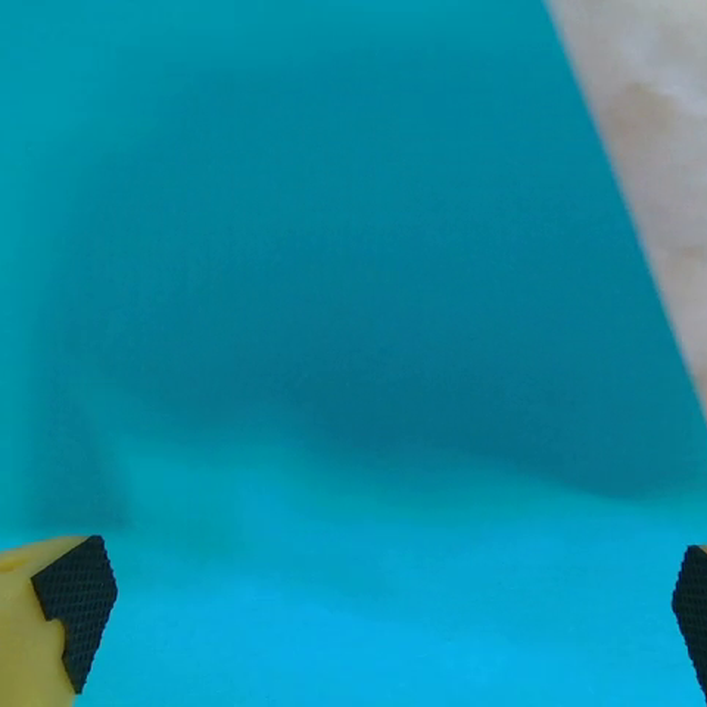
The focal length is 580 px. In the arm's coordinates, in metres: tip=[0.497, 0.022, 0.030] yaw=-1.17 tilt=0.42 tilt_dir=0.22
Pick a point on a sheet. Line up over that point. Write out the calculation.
Sheet: at (340, 324)
Spot straight below the gripper: (388, 541)
Error right in the image ≈ -0.009 m
Error up in the image ≈ 0.041 m
Image right, in the arm's axes = (cos(yaw), sin(yaw)) = (cos(-1.17), sin(-1.17)) = (0.390, -0.921)
Image up, in the arm's axes = (-sin(yaw), cos(yaw)) = (0.921, 0.390)
Move = error right × image right + error up × image up = -0.009 × (0.390, -0.921) + 0.041 × (0.921, 0.390) = (0.034, 0.024) m
Target = tip + move = (0.497, 0.022) + (0.034, 0.024) = (0.531, 0.046) m
Length of the move = √(0.034² + 0.024²) = 0.042 m
Lined up already (within 0.02 m)? 0.042 ≥ 0.02, so no
